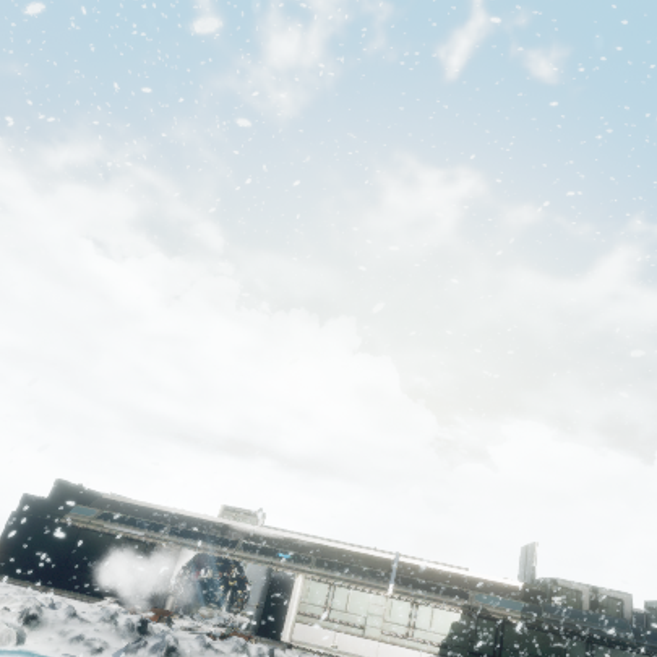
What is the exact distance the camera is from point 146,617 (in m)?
20.3

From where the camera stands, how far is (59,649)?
16268mm

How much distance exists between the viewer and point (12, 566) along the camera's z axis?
23553 millimetres

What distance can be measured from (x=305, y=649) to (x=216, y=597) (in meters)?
9.50

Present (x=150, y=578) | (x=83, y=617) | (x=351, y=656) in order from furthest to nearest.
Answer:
(x=150, y=578) > (x=351, y=656) > (x=83, y=617)

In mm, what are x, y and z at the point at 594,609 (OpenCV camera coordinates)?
(11995, 12900, 21077)

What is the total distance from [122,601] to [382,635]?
11163 millimetres

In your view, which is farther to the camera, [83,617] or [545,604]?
[545,604]

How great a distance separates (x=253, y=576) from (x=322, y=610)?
326 cm

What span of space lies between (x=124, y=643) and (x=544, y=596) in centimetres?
1785

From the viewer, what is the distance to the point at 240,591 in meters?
28.0

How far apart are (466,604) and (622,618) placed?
641cm

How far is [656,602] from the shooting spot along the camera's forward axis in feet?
70.1

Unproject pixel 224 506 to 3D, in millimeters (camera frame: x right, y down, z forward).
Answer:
(-5822, 10716, 29257)

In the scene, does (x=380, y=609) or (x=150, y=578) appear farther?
(x=150, y=578)

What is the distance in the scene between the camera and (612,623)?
19.1 meters

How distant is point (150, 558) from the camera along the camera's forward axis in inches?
910

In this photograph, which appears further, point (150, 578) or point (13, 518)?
point (13, 518)

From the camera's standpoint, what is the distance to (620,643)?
1902 centimetres

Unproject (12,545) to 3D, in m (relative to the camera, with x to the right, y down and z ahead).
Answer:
(-14.40, 10.41, 24.03)

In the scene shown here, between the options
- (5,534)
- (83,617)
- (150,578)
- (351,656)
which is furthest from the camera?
(5,534)

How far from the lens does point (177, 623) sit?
20744 millimetres

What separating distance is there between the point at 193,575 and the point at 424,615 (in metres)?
17.2
